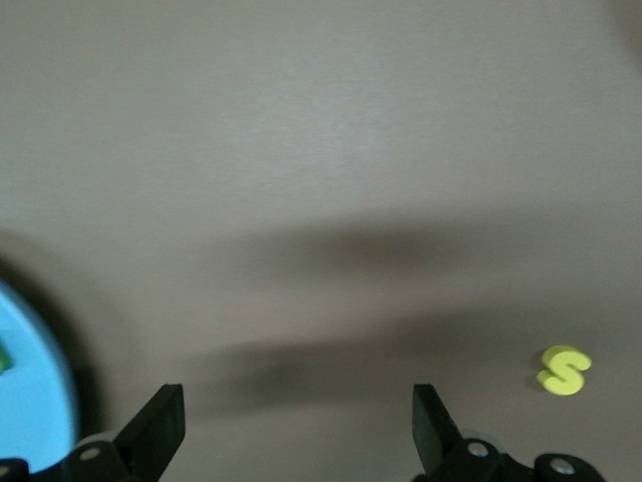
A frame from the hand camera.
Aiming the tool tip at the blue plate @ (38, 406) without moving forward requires 15.1cm to the left and 3.3cm down.
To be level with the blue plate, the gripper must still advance 5.1cm.
